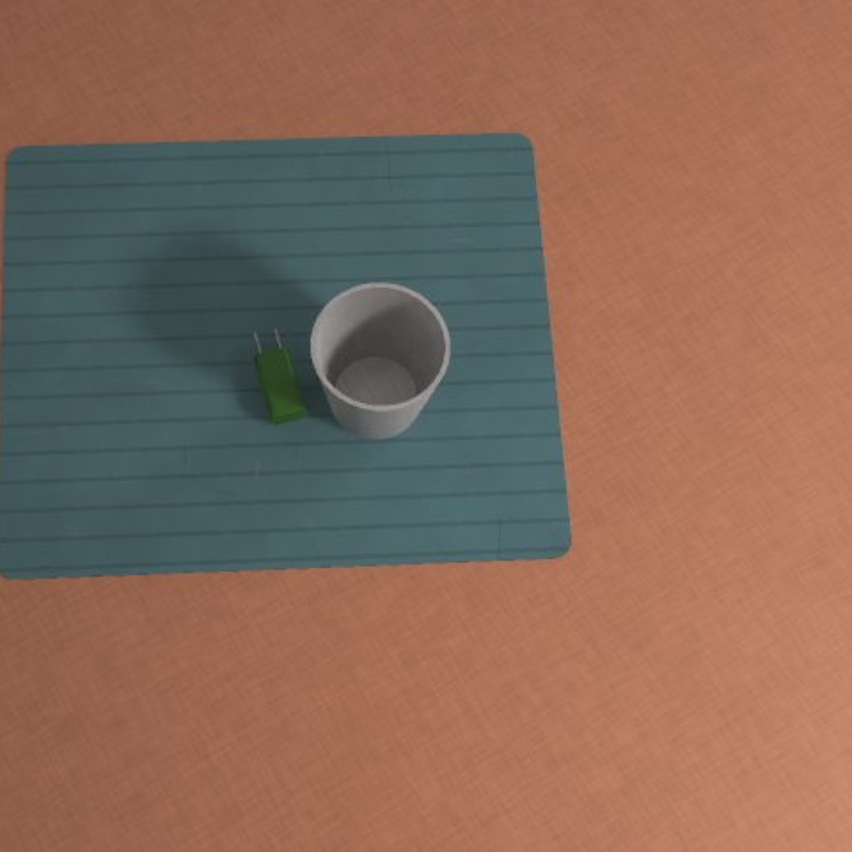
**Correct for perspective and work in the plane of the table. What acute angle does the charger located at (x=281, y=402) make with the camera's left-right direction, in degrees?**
74

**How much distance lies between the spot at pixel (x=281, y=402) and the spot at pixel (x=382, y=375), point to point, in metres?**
0.068

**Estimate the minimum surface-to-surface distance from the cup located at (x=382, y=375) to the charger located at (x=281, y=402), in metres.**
0.015

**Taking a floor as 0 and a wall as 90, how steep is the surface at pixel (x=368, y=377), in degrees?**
0

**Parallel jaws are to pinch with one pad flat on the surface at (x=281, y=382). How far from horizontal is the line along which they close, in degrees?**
90

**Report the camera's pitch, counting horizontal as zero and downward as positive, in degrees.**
68

